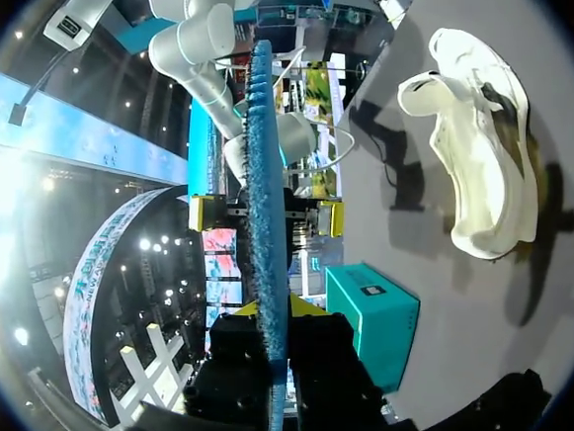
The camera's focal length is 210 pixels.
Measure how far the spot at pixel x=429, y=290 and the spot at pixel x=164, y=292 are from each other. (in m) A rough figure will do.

6.19 m

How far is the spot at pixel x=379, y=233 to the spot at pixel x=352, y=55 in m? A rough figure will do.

2.73 m

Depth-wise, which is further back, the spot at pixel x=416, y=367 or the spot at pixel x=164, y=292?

the spot at pixel x=164, y=292

